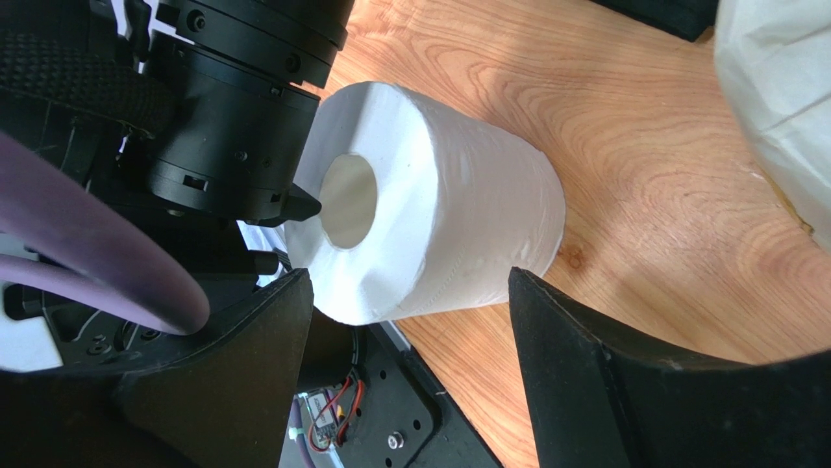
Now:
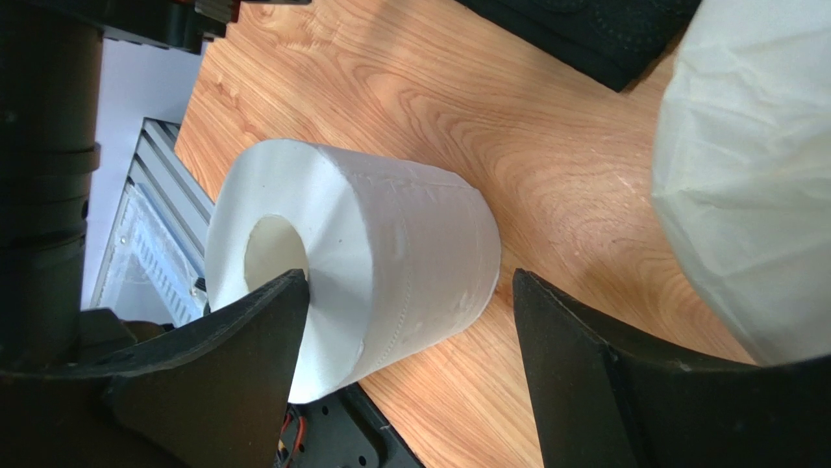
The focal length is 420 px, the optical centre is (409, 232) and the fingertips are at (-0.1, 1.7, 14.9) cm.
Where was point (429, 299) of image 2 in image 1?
[490, 234]
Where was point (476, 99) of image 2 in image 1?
[544, 65]
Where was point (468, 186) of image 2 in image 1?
[533, 148]
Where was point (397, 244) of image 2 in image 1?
[462, 172]
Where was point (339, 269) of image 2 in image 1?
[406, 190]
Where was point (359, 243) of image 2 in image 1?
[427, 165]
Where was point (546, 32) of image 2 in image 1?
out of view
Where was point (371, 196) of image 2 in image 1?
[439, 126]
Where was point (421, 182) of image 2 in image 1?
[486, 130]
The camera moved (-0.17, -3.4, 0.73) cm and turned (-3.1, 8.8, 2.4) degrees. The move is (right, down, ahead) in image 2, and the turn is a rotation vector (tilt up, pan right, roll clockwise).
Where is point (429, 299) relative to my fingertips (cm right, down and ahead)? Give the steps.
Same point in image 1: (490, 234)
Lens distortion: small
Without the rotation = (490, 234) rotated by (3.1, -8.8, -2.4) degrees = (424, 209)
Disparity in y = 209 − 299 = -90 px
Pixels from centre = 209 − 232 = -23 px
Depth = (focal length × move down − pixels from centre × move ahead) / disparity = (420 × (-3.4) − (-23) × 0.73) / (-90) = (-1428 − (-16.79)) / (-90) = -1411.21 / (-90) = 15.7 cm
Right of the camera = (x − centre x) × depth / focal length = (429 − 409) × 15.7 / 420 = 0.7 cm
Down from the camera = (y − centre y) × depth / focal length = (299 − 232) × 15.7 / 420 = 2.5 cm
Offset = (right, down, depth) − fingertips = (0.7, 2.5, 15.7) − (-0.1, 1.7, 14.9) = (0.8, 0.8, 0.8) cm
Between the fingers? maybe
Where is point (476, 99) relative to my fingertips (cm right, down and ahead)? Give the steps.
Same point in image 1: (544, 65)
Lens distortion: small
Without the rotation = (544, 65) rotated by (3.1, -8.8, -2.4) degrees = (471, 40)
Disparity in y = 40 − 99 = -59 px
Pixels from centre = 40 − 232 = -192 px
Depth = (focal length × move down − pixels from centre × move ahead) / disparity = (420 × (-3.4) − (-192) × 0.73) / (-59) = (-1428 − (-140.16)) / (-59) = -1287.84 / (-59) = 21.8 cm
Right of the camera = (x − centre x) × depth / focal length = (476 − 409) × 21.8 / 420 = 3.5 cm
Down from the camera = (y − centre y) × depth / focal length = (99 − 232) × 21.8 / 420 = -6.9 cm
Offset = (right, down, depth) − fingertips = (3.5, -6.9, 21.8) − (-0.1, 1.7, 14.9) = (3.6, -8.6, 6.9) cm
Between the fingers? no
